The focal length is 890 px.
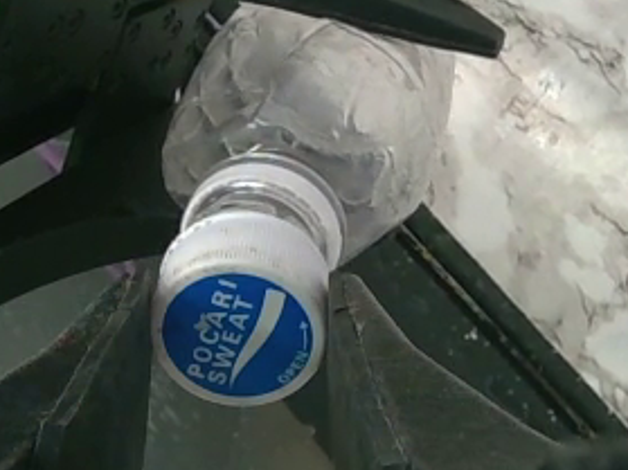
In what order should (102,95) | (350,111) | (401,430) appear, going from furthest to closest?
(102,95) > (350,111) > (401,430)

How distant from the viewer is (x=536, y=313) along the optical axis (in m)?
0.426

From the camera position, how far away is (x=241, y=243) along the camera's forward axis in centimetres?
13.6

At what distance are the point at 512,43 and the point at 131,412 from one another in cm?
34.3

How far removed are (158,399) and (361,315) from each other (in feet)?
1.600

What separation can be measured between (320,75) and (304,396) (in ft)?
1.126

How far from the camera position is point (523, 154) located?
0.419 metres

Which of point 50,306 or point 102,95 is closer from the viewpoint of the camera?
point 102,95

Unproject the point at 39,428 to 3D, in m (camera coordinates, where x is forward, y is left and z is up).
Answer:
(0.082, 0.026, -0.018)

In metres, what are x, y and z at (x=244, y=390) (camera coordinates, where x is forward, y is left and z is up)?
(0.143, 0.011, -0.025)

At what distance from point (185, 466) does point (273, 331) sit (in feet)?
1.526

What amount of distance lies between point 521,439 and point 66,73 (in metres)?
0.152

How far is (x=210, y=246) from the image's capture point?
0.137 metres

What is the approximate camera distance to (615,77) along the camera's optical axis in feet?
1.276

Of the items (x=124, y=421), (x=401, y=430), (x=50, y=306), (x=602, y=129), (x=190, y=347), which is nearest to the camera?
(x=401, y=430)

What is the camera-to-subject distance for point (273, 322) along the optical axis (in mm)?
138

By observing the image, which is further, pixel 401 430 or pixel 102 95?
pixel 102 95

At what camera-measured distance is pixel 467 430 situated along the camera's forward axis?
0.081m

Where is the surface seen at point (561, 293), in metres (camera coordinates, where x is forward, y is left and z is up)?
(0.418, -0.115, -0.027)

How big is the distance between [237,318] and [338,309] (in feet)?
0.071

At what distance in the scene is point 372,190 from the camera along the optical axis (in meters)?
0.195

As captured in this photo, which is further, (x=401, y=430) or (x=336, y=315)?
(x=336, y=315)

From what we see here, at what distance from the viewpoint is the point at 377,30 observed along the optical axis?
208 mm
